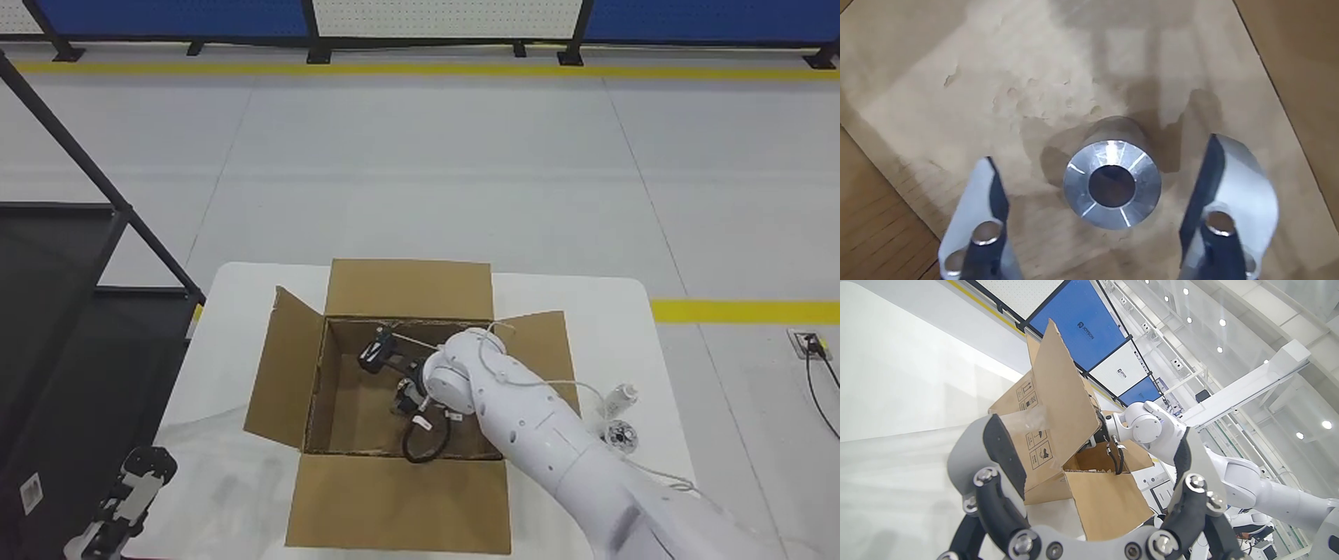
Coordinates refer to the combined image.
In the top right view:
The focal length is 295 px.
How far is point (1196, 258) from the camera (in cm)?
8.1
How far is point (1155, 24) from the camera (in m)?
0.144
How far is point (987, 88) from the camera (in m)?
0.160
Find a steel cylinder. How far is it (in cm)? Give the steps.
Pixel: (1112, 212)
Edge pixels: (1079, 150), (1156, 205)
Size in the image = sqrt((1156 - 1079)^2 + (205 - 150)^2) = 95 px
Actual size: about 4.0 cm
Distance = focal length * actual size / size in the image = 295 * 4.0 / 95 = 12.4 cm
